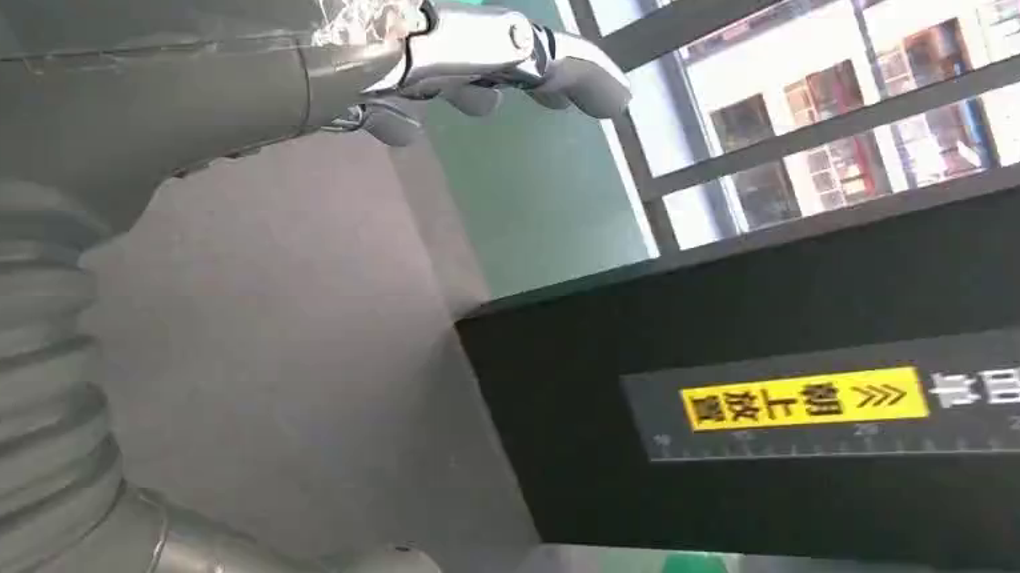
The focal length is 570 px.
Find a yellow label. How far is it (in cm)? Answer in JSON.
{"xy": [863, 396], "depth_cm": 19.8}
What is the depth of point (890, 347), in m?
0.190
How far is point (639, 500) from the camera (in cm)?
26.5
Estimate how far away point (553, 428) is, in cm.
28.5
